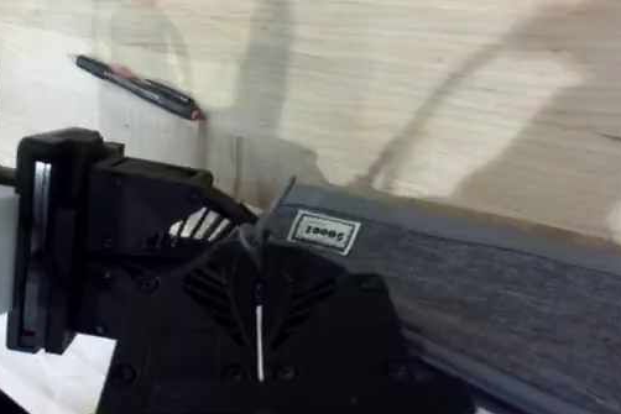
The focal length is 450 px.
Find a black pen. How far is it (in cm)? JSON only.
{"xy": [155, 92], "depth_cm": 33.4}
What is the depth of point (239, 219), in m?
0.229
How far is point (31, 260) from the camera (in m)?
0.199
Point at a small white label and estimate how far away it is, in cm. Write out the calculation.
Pixel: (328, 232)
Endpoints: (294, 223), (354, 239)
Size in pixels = sqrt((354 - 294)^2 + (239 - 223)^2) = 62 px
Actual size ≈ 3.5 cm
Depth = focal length * actual size / size in pixels = 450 * 3.5 / 62 = 25.4 cm
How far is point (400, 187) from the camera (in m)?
0.261
